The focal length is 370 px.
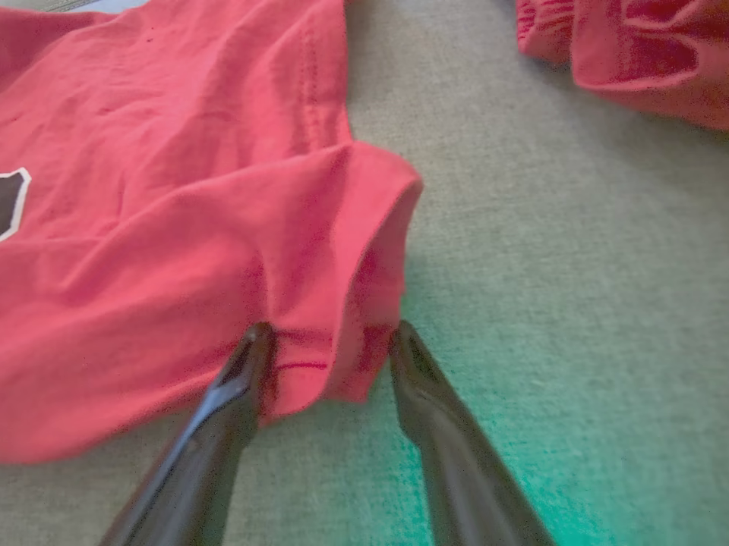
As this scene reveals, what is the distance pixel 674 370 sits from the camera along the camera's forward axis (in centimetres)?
9.6

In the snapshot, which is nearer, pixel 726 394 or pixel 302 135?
pixel 726 394

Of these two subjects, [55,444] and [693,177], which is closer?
[55,444]

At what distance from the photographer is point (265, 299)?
99 millimetres

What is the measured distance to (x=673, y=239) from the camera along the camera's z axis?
0.113 m

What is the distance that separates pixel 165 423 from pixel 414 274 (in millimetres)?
82

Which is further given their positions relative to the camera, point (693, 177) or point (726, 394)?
point (693, 177)

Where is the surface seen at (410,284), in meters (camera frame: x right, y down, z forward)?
(0.013, 0.003, 0.110)

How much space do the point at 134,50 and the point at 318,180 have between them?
161mm

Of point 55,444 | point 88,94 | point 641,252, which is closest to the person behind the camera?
point 55,444

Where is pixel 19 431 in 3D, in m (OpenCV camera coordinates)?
(-0.090, 0.041, 0.083)

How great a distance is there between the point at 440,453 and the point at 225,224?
0.073 m

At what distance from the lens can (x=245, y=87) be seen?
0.141 metres

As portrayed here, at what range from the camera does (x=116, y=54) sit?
175 millimetres

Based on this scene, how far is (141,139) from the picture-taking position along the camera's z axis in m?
0.130

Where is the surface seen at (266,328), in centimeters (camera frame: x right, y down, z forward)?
(-2.6, 1.5, 9.5)

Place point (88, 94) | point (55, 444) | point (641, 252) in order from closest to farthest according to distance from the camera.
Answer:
point (55, 444) < point (641, 252) < point (88, 94)

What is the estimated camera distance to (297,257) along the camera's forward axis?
0.094 meters

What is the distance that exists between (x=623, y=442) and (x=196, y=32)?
0.227 meters

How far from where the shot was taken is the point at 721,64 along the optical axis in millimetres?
101

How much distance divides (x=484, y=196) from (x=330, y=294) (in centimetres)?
6.2

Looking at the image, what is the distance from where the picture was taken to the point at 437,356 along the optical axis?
100 mm
